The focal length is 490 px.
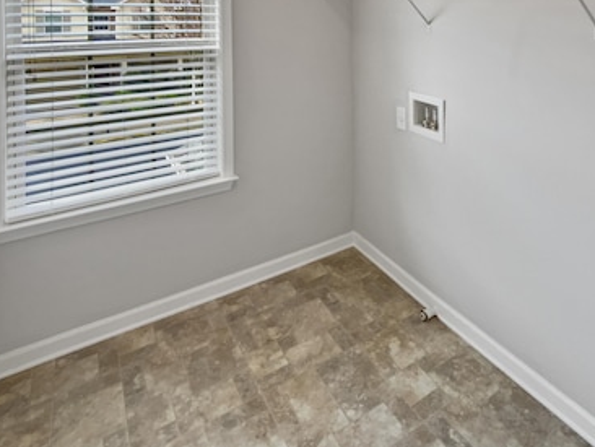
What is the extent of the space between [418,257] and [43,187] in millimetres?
1954

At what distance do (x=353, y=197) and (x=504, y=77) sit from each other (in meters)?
1.60

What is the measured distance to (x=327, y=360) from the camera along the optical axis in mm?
2444

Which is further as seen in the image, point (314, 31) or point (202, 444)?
point (314, 31)

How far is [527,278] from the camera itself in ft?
6.74

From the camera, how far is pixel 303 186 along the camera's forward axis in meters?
3.21

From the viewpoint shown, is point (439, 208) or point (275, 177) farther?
point (275, 177)

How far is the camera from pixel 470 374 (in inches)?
88.7

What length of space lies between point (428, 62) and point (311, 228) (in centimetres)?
137

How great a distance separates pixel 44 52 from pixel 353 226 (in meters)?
2.08

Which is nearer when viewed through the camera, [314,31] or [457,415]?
[457,415]

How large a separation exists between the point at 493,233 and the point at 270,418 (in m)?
1.27

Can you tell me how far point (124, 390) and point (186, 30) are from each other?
5.84ft

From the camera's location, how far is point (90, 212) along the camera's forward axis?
259 cm

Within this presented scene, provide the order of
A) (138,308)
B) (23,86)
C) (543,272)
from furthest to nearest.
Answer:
(138,308) → (23,86) → (543,272)

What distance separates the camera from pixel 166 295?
9.59 ft

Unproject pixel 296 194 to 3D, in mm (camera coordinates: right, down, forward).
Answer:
(11, -199, 3201)

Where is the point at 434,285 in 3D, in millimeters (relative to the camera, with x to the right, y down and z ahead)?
(783, 343, 2719)

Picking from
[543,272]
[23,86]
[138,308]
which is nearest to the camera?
[543,272]

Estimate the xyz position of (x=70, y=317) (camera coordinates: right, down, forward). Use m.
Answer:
(-1.10, 0.45, 2.70)

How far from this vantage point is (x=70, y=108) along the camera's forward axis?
2.45 m

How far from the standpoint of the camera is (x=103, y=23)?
242 centimetres

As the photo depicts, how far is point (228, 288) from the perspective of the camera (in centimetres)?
309
